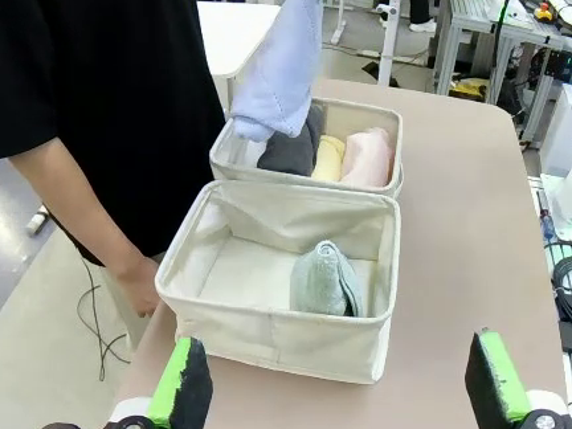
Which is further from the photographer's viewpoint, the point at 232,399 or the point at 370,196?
the point at 370,196

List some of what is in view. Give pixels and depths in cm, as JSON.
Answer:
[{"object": "yellow towel", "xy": [329, 159], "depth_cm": 79.7}, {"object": "teal-green towel", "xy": [325, 280], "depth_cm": 51.3}]

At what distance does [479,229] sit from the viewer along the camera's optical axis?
789 millimetres

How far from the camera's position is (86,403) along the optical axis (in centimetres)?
142.9

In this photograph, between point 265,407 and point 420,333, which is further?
point 420,333

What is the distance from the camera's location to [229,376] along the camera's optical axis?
0.593 m

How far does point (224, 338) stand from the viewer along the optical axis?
1.880 feet

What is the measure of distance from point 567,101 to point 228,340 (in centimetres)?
204.0

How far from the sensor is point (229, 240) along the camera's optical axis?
75.9 cm

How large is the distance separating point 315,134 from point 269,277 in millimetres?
247

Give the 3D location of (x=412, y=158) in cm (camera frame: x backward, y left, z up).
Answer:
(-93.7, -25.3, 11.4)

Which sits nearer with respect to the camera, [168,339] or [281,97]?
[281,97]

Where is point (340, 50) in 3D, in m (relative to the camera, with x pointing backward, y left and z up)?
(-3.485, -0.404, 1.245)

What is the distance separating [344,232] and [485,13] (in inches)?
76.08

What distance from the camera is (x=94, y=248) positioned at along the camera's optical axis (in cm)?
66.6

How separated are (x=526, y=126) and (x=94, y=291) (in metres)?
2.253

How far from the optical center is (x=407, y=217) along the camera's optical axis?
2.656 feet

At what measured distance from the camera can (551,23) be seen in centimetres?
205.2
